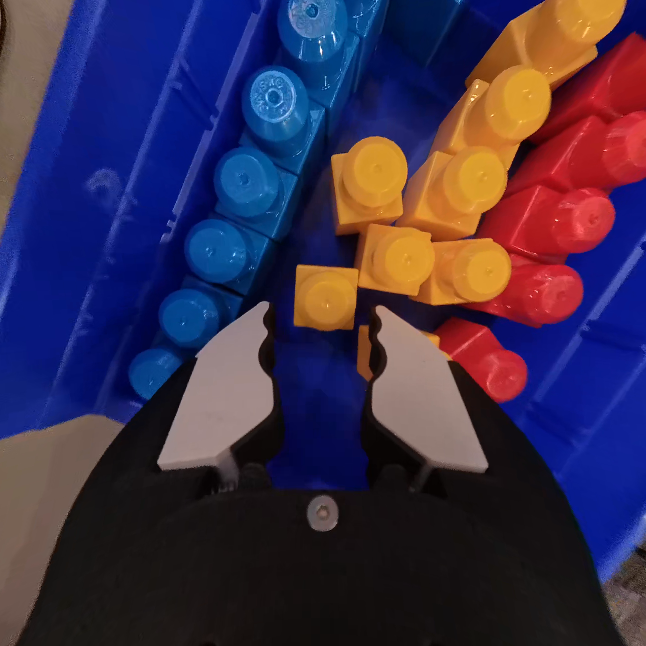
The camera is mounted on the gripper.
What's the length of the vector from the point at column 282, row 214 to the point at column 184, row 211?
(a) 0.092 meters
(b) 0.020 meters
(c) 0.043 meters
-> (c) 0.043 meters
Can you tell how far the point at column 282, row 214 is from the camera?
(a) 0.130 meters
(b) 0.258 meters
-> (a) 0.130 meters
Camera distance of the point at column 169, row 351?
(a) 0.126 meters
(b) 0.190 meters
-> (a) 0.126 meters
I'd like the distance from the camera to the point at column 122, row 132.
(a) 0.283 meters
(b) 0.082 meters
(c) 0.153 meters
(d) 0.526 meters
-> (b) 0.082 meters
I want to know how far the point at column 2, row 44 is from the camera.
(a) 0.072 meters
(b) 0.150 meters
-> (b) 0.150 meters
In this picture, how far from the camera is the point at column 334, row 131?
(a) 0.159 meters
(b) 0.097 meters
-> (a) 0.159 meters
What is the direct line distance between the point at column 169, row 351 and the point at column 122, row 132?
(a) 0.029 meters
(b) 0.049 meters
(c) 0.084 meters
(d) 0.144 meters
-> (c) 0.084 meters
